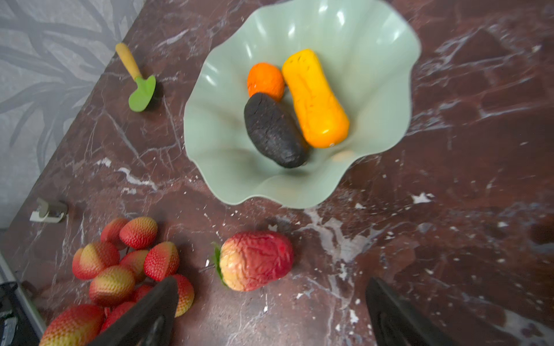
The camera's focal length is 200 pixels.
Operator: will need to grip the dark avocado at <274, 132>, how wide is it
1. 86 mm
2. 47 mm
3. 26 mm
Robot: 2. 47 mm
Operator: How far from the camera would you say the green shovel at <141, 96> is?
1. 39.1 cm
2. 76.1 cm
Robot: 1. 39.1 cm
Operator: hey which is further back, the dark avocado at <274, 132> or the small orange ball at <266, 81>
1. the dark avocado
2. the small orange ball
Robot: 2. the small orange ball
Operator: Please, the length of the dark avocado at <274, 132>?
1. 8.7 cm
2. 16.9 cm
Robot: 1. 8.7 cm
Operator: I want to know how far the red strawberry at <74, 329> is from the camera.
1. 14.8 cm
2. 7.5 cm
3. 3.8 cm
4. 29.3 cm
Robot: 1. 14.8 cm
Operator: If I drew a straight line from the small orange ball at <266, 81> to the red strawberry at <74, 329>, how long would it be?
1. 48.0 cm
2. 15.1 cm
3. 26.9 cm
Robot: 3. 26.9 cm
